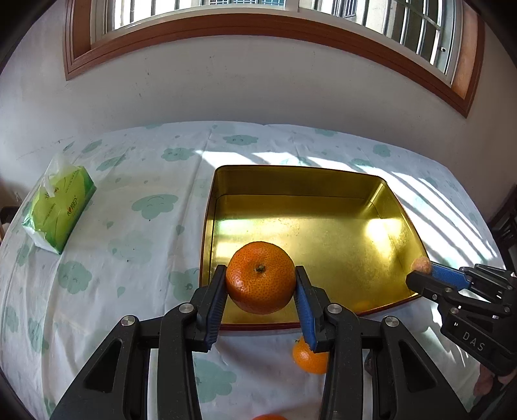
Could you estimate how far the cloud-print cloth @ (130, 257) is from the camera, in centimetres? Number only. 19.0
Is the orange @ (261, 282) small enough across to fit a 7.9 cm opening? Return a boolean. True
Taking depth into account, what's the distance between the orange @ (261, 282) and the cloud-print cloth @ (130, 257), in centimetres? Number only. 17.8
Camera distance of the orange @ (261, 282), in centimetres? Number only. 9.3
